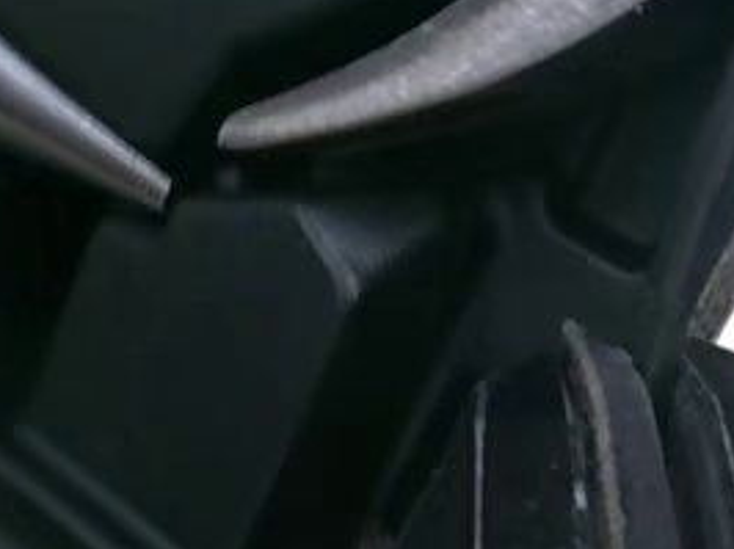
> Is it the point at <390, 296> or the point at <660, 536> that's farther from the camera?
point at <390, 296>
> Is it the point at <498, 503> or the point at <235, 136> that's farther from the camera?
point at <235, 136>
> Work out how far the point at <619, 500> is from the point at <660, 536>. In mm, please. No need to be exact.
3
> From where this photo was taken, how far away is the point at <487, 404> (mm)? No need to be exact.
77
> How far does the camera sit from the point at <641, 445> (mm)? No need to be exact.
68
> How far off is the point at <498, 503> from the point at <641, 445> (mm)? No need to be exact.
10
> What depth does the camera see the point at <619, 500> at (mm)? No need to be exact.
64
